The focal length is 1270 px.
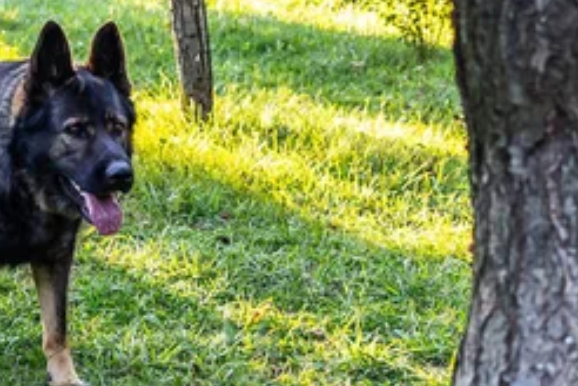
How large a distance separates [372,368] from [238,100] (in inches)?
164

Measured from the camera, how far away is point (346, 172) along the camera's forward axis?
713cm

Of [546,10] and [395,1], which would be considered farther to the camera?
[395,1]

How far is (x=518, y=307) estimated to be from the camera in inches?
74.0

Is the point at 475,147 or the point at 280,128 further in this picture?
the point at 280,128

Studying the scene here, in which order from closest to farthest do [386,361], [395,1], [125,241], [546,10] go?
[546,10] → [386,361] → [125,241] → [395,1]

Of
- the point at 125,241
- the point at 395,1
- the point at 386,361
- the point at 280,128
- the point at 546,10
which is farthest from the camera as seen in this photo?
the point at 395,1

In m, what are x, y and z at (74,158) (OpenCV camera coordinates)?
(-0.74, -0.12, 4.33)

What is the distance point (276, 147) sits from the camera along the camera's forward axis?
24.8 feet

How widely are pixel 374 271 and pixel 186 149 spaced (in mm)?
1917

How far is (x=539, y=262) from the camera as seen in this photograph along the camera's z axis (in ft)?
6.07

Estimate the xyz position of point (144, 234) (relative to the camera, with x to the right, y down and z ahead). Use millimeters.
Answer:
(-715, 203, 6238)

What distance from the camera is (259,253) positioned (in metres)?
5.96

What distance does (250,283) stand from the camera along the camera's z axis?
5662 millimetres

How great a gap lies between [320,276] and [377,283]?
255 mm

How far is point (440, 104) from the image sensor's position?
8795 millimetres

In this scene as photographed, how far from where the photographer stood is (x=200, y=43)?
318 inches

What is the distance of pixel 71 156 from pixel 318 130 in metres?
3.57

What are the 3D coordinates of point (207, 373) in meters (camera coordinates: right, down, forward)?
(-0.31, 0.68, 4.76)

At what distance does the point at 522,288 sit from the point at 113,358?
3.24 metres

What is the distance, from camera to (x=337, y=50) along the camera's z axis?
1063 cm

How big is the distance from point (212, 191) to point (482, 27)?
4.97m

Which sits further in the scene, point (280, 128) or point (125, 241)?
point (280, 128)
